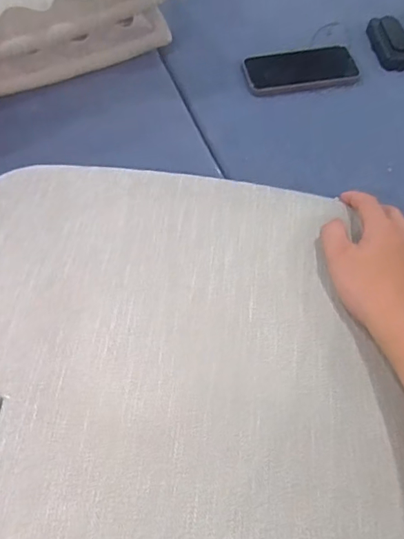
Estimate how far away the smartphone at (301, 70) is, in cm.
71.2
